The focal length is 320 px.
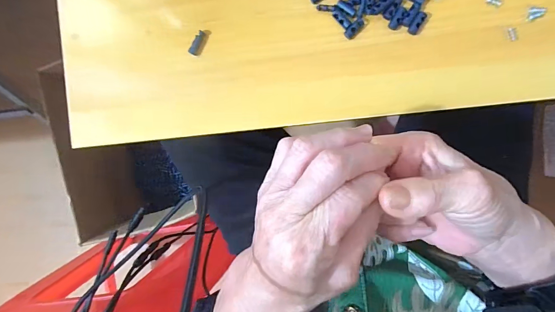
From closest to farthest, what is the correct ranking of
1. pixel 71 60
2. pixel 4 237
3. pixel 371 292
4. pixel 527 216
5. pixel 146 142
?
1. pixel 527 216
2. pixel 371 292
3. pixel 71 60
4. pixel 146 142
5. pixel 4 237

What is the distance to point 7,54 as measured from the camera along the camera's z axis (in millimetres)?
789

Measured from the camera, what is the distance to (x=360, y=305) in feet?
0.85

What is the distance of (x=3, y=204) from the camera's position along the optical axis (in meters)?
1.42

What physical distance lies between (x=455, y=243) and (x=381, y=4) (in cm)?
19.7

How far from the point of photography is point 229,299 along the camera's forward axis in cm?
23.2

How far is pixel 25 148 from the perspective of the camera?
147.0 cm

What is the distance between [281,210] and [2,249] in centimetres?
177.9

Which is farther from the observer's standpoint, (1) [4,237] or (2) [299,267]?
(1) [4,237]

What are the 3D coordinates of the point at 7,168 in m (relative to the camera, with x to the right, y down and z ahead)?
(-1.170, 0.052, 1.402)

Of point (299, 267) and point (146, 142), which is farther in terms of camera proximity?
point (146, 142)

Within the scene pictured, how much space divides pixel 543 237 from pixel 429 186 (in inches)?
4.13

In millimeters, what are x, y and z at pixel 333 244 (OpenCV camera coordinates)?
(29, 46, 170)

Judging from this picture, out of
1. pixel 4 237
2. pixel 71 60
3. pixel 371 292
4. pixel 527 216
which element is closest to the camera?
pixel 527 216

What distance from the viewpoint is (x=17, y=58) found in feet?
2.66

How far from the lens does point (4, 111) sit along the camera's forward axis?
132.1 cm

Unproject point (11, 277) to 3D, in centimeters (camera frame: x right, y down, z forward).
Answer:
(-118.5, 54.1, 143.9)

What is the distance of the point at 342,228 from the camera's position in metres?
0.17

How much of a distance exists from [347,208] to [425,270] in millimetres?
158

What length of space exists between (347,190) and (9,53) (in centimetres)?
96.4

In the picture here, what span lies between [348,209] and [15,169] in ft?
5.71

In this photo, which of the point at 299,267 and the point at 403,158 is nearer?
the point at 299,267

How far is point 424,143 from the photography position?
22.3 cm
